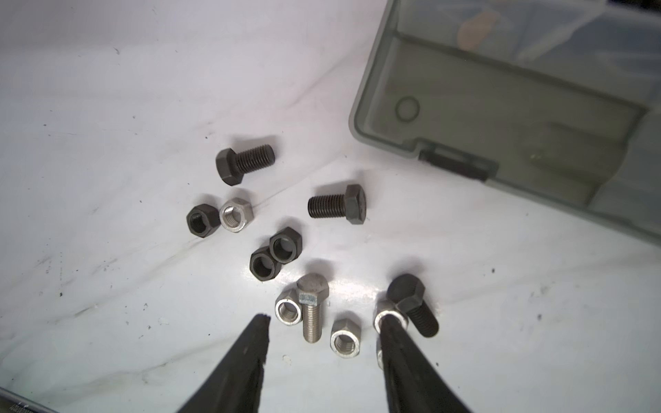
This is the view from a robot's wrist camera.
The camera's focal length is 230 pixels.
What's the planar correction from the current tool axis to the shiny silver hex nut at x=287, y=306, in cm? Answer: Left: 3.2 cm and down: 7.7 cm.
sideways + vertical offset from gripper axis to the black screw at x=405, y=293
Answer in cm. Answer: Right: 5.4 cm and down: 3.5 cm.
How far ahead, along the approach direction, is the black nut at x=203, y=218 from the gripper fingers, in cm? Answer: 11.2 cm.
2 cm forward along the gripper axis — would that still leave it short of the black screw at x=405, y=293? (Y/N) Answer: Y.
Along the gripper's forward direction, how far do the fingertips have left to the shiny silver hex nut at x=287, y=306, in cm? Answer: 7.6 cm.
